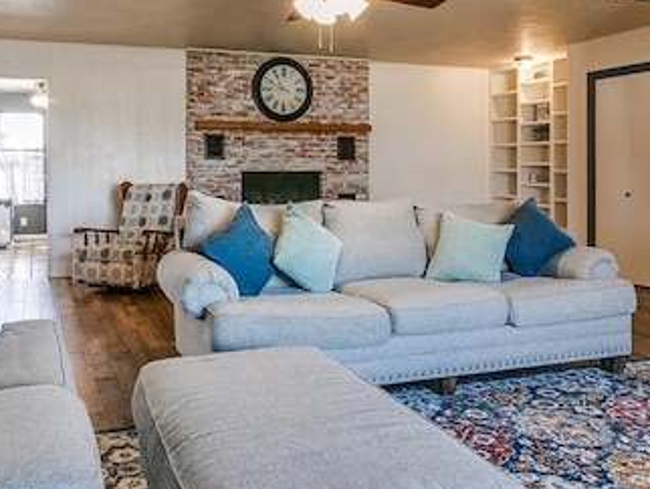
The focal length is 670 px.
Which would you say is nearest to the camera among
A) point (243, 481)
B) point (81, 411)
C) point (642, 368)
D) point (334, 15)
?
point (243, 481)

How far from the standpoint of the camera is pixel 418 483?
1509 mm

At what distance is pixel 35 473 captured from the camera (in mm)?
1391

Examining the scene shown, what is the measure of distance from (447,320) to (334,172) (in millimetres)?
4628

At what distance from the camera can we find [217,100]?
7113 mm

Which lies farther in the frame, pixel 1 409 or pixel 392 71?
pixel 392 71

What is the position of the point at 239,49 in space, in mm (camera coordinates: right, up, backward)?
(-930, 2119, -6989)

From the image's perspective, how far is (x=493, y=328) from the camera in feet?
11.4

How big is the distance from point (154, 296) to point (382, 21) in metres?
3.09

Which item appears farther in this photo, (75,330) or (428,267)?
(75,330)

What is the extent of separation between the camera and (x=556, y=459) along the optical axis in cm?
267

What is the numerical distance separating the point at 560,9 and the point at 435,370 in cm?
331

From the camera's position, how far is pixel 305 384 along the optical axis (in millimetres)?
2069

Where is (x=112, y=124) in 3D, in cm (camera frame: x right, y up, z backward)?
(-223, 127, -681)

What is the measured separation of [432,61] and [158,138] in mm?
3367

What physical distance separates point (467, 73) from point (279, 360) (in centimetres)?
694

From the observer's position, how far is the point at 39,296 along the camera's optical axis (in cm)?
581

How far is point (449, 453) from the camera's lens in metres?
1.66

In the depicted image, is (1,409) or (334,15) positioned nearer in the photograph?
(1,409)

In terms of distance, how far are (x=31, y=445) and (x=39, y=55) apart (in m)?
5.94

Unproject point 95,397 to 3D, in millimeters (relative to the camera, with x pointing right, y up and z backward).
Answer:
(-1105, -716, -3311)

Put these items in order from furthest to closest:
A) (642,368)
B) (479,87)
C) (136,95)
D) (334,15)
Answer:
(479,87), (136,95), (642,368), (334,15)

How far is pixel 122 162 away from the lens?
22.7 ft
